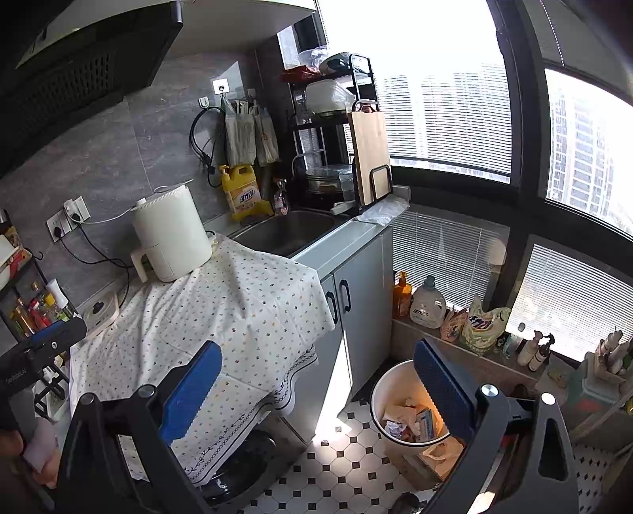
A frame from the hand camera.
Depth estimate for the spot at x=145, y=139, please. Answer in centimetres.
62.1 cm
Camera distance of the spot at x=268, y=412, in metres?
0.587 m
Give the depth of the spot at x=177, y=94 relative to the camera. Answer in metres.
0.629 m
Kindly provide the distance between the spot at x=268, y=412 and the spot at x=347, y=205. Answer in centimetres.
66.5 cm
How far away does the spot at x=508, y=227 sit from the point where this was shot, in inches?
25.0 in
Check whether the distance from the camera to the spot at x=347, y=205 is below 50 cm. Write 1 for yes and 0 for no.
0
